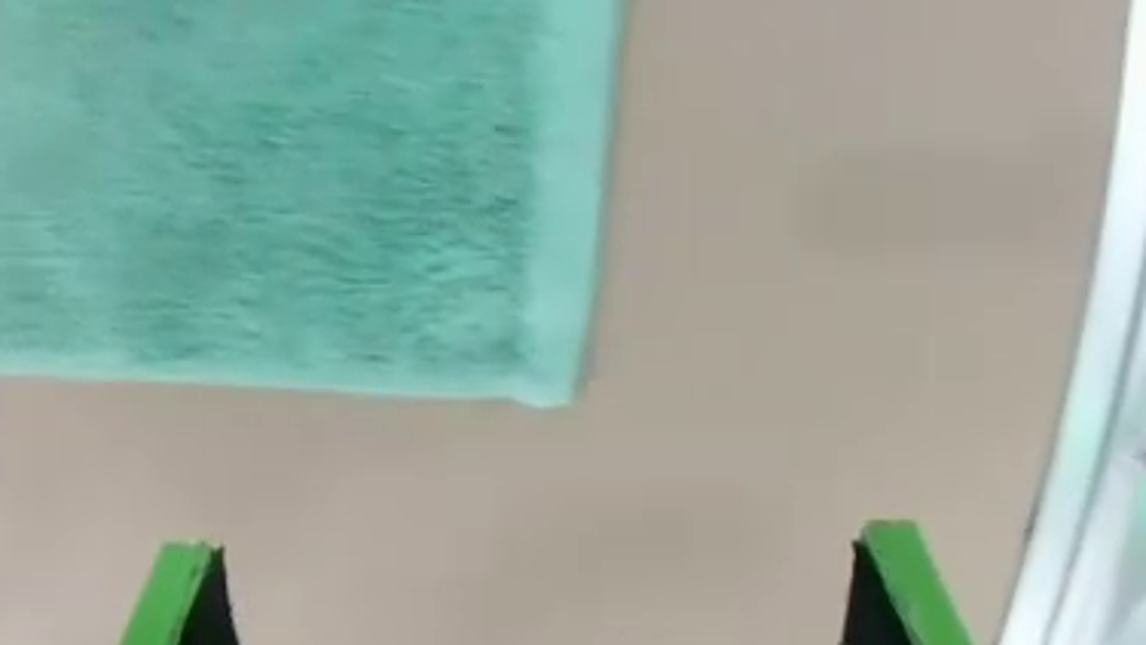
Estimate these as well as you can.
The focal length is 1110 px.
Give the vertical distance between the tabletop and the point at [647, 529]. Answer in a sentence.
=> The point at [647, 529] is 0.000 m above the tabletop.
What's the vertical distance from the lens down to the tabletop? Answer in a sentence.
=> The lens's height over the tabletop is 0.266 m.
